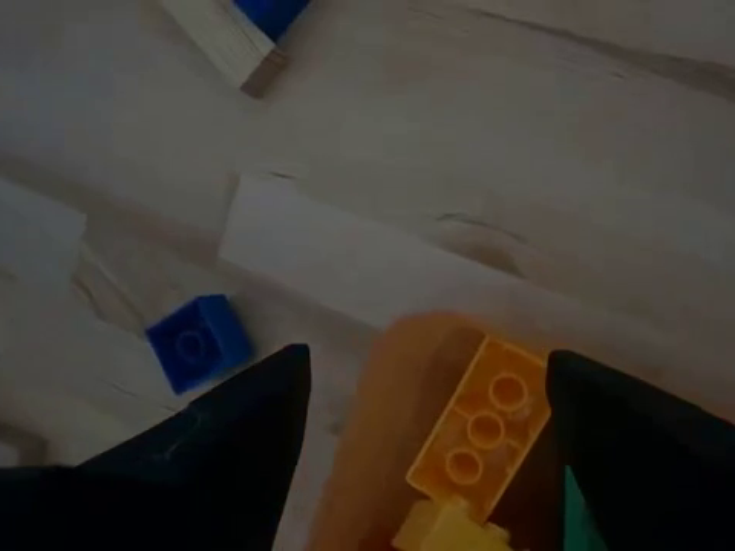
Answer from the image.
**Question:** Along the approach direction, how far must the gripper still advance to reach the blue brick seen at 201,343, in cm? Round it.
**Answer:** Around 9 centimeters

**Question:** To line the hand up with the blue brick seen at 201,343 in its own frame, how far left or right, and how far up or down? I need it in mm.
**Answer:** Left 90 millimeters, then down 46 millimeters

